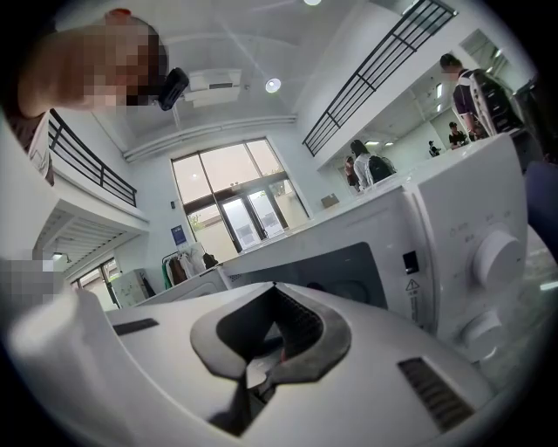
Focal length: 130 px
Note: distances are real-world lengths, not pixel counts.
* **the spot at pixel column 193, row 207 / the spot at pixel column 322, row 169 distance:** 4.49 m
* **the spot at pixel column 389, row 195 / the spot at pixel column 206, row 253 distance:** 3.22 m
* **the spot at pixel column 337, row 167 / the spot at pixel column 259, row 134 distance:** 3.34 m
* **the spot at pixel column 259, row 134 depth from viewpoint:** 4.21 m
